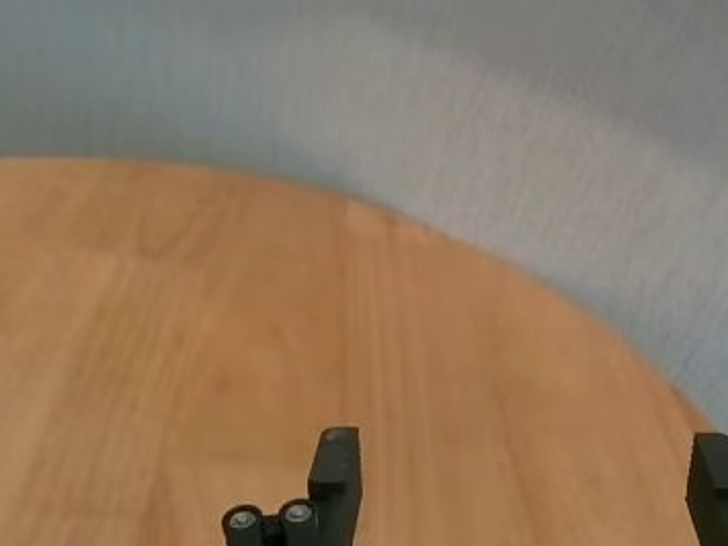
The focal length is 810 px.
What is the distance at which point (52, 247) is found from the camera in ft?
1.48

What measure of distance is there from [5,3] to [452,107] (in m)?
0.37

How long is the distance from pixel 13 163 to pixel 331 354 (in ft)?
0.77

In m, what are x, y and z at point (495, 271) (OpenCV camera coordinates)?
(0.086, -0.001, 0.522)

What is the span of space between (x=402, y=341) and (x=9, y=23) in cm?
42.7

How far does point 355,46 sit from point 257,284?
0.563 feet

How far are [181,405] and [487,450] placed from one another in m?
0.14

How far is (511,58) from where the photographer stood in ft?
1.56

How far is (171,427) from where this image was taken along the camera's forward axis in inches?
14.42

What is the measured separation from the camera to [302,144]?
57.4cm

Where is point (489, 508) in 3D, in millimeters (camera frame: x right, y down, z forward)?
(57, 105, 363)

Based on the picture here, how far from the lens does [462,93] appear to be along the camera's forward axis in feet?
1.64

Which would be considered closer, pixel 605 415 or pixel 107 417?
pixel 107 417

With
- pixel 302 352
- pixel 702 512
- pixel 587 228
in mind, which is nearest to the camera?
pixel 702 512

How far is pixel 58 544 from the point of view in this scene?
312 mm

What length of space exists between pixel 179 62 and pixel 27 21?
0.14 metres

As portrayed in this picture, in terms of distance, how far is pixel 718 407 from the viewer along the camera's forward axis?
1.670 feet

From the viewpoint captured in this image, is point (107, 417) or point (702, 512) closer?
point (702, 512)

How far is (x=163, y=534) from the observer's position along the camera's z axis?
32.4 centimetres

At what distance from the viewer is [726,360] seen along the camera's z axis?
1.617 ft

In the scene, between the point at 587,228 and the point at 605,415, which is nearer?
the point at 605,415

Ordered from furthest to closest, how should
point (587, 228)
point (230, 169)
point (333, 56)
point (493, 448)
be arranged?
point (230, 169)
point (333, 56)
point (587, 228)
point (493, 448)

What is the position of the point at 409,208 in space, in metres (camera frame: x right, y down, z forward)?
(0.032, -0.044, 0.555)
